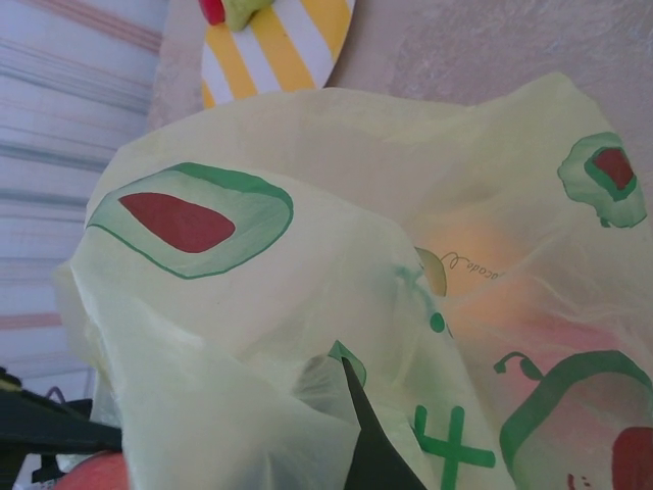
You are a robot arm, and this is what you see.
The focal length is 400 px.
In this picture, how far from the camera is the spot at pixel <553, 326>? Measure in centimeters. 20.5 cm
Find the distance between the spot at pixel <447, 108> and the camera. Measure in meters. 0.267 m
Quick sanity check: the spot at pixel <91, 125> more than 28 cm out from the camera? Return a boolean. True
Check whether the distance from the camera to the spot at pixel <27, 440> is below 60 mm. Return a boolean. False
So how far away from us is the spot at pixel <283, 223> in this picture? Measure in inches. 6.8 in
